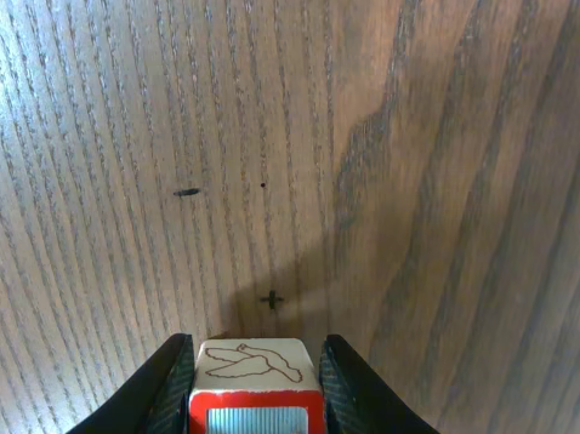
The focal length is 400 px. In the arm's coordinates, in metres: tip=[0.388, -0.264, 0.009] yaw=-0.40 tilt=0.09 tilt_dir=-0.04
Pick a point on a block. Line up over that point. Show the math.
Block: pixel (250, 392)
Spot straight below the gripper: (249, 355)
Gap right in the picture ≈ 0.000 m
Gap up in the picture ≈ 0.001 m
Picture right, in the arm's axes = (cos(yaw), sin(yaw)) = (cos(-0.40), sin(-0.40)) = (0.921, -0.389)
Picture up, in the arm's axes = (-sin(yaw), cos(yaw)) = (0.389, 0.921)
Move = gap right × picture right + gap up × picture up = 0.000 × (0.921, -0.389) + 0.001 × (0.389, 0.921) = (0.000, 0.001) m
Goal = tip + move = (0.388, -0.264) + (0.000, 0.001) = (0.388, -0.263) m
Length of the move = √(0.000² + 0.001²) = 0.001 m
Already lined up (within 0.02 m)? 0.001 < 0.02, so yes
